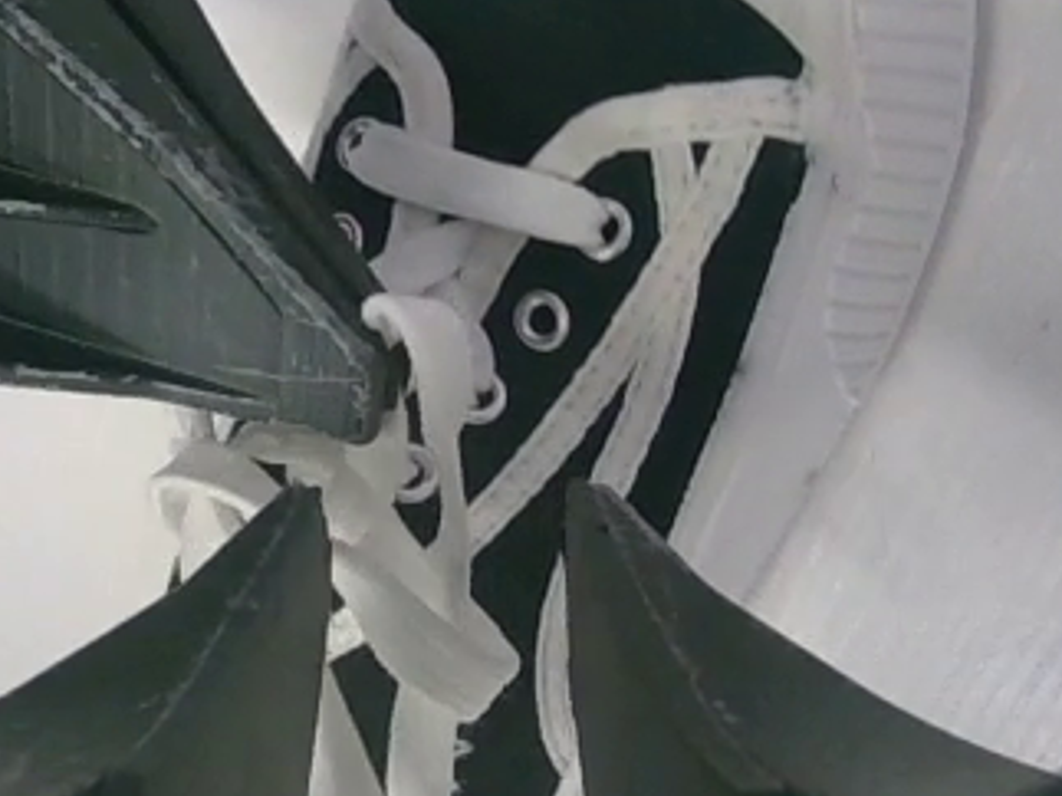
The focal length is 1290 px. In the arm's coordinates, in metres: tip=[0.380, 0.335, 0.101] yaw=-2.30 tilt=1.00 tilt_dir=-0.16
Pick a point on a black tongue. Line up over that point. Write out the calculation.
Black tongue: at (537, 34)
Spot straight below the gripper: (630, 467)
Offset right in the picture ≈ -0.018 m
Offset up in the picture ≈ 0.060 m
Picture right, in the arm's axes = (cos(yaw), sin(yaw)) = (cos(-2.30), sin(-2.30)) = (-0.666, -0.746)
Picture up, in the arm's axes = (-sin(yaw), cos(yaw)) = (0.746, -0.666)
Move = offset right * picture right + offset up * picture up = -0.018 * (-0.666, -0.746) + 0.060 * (0.746, -0.666) = (0.057, -0.027) m
Target = tip + move = (0.380, 0.335) + (0.057, -0.027) = (0.437, 0.308) m
Length of the move = sqrt(0.057^2 + (-0.027)^2) = 0.063 m
Lined up before moving (within 0.02 m)? 0.063 >= 0.02, so no
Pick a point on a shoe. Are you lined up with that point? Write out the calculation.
Shoe: at (639, 139)
Spot straight below the gripper: (630, 467)
Offset right in the picture ≈ 0.001 m
Offset up in the picture ≈ 0.045 m
Picture right, in the arm's axes = (cos(yaw), sin(yaw)) = (cos(-2.30), sin(-2.30)) = (-0.666, -0.746)
Picture up, in the arm's axes = (-sin(yaw), cos(yaw)) = (0.746, -0.666)
Move = offset right * picture right + offset up * picture up = 0.001 * (-0.666, -0.746) + 0.045 * (0.746, -0.666) = (0.033, -0.031) m
Target = tip + move = (0.380, 0.335) + (0.033, -0.031) = (0.413, 0.304) m
Length of the move = sqrt(0.033^2 + (-0.031)^2) = 0.045 m
Lined up (within 0.02 m)? 0.045 >= 0.02, so no
